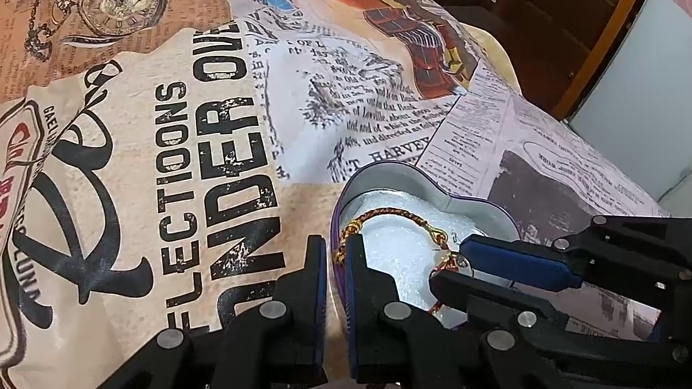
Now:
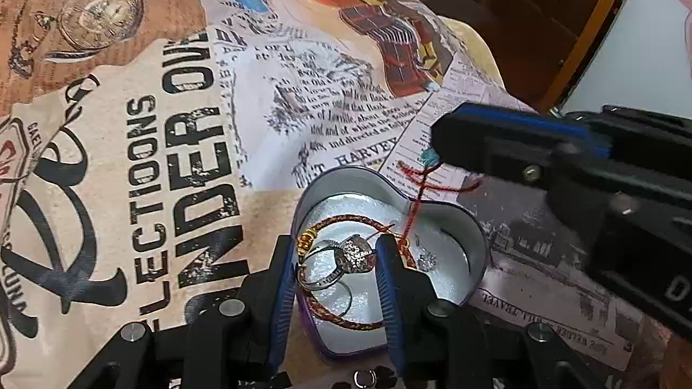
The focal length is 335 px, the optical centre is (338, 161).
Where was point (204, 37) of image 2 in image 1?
[235, 28]
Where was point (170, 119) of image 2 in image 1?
[202, 107]
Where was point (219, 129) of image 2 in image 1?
[253, 120]
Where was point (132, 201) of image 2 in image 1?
[160, 188]
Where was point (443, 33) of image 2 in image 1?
[467, 39]
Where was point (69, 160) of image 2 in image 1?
[92, 143]
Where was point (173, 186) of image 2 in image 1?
[205, 175]
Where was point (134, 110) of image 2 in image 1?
[163, 96]
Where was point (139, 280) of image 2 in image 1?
[167, 270]
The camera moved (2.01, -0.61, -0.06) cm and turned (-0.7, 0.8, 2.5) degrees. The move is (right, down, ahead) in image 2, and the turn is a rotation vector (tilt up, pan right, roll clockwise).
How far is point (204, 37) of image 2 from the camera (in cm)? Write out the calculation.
In image 1: (235, 28)
Lens distortion: too large to triangulate
Depth by eye ≈ 27.1 cm
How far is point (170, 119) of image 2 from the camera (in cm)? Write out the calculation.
In image 1: (202, 107)
Lens distortion: too large to triangulate
Depth by eye ≈ 21.2 cm
